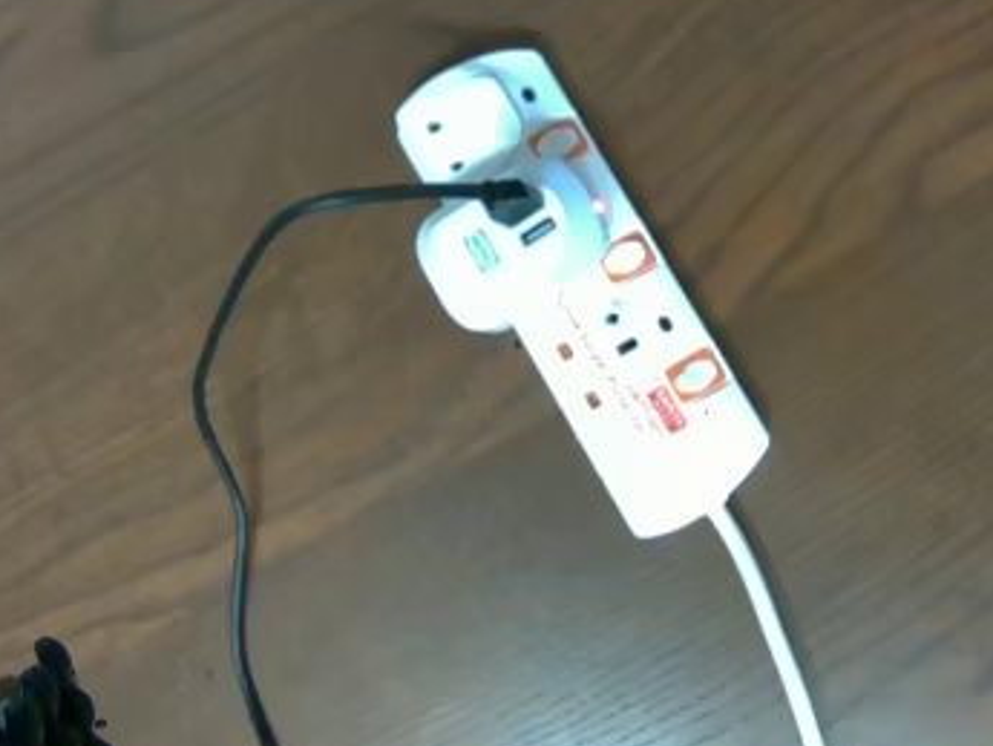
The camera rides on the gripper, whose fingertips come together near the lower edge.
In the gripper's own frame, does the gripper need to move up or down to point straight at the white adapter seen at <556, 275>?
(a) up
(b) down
b
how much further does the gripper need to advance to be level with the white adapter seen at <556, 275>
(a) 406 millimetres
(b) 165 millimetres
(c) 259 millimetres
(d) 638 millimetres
c
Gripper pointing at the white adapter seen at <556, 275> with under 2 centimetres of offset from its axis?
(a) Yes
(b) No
b
